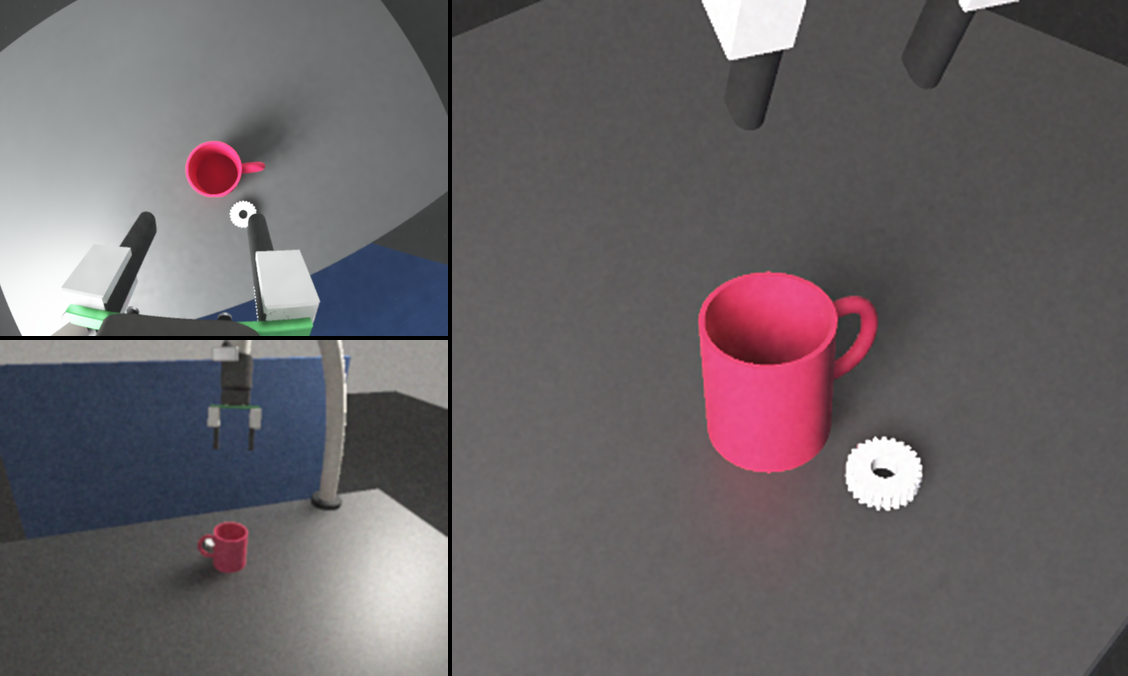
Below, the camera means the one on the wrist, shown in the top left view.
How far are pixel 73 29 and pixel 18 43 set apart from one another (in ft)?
0.65

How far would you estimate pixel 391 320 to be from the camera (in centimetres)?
50.2

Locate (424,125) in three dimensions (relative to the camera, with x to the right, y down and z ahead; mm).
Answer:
(417, -84, 431)

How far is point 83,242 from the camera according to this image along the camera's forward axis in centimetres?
42.9

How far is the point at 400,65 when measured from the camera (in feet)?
1.47

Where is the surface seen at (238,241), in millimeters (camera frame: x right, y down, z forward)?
(25, 121, 422)

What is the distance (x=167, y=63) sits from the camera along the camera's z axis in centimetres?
46.1

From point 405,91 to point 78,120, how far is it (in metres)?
0.67

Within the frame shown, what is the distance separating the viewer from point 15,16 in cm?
151.1

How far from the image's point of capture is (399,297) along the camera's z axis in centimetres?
57.6

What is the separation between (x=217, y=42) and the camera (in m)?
0.46

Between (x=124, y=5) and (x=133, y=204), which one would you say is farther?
(x=124, y=5)

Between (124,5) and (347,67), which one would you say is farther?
(124,5)

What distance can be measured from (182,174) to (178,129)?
0.260ft

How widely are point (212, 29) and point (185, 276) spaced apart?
458 mm

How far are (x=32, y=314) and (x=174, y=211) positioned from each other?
0.43 meters

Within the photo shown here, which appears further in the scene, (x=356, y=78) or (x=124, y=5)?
(x=124, y=5)

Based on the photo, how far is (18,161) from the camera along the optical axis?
452 millimetres

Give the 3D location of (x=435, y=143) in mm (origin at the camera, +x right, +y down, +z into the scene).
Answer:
(445, -47, 426)

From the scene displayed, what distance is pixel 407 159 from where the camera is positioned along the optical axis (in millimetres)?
425

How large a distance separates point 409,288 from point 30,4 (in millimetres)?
2970
